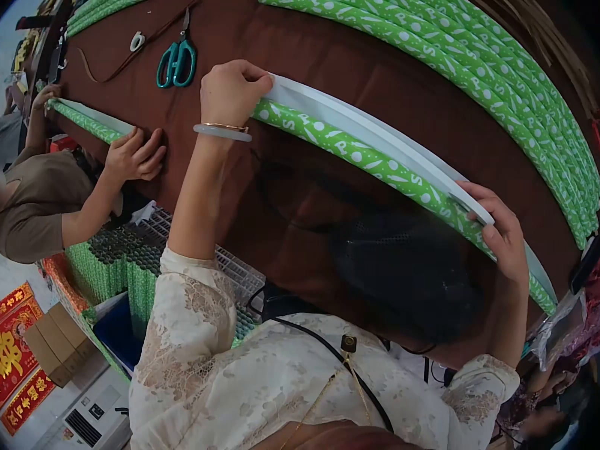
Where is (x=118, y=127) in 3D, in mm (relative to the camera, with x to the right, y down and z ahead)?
(-364, -203, 327)

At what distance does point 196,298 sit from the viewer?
0.248 m

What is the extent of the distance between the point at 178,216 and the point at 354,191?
225 millimetres

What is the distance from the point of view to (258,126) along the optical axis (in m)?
0.287

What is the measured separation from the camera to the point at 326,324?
34.9 centimetres

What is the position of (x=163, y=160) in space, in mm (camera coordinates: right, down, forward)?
(-239, -116, 342)

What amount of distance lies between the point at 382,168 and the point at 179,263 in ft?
0.890

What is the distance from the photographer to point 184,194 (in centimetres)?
24.5

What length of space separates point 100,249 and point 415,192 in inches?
46.69

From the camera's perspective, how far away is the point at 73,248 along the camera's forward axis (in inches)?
31.59

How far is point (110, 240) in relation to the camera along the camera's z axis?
2.719ft

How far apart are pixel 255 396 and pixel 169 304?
0.140 metres

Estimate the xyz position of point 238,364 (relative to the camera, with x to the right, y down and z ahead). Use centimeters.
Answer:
(-5.9, 13.6, 18.9)

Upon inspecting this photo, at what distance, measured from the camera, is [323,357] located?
22.6 centimetres

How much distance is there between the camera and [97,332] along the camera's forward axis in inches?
28.89

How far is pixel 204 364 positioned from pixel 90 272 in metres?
1.186

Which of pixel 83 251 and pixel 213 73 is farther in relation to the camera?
pixel 83 251

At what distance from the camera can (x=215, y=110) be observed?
0.665 feet

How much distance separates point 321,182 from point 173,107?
0.890 ft
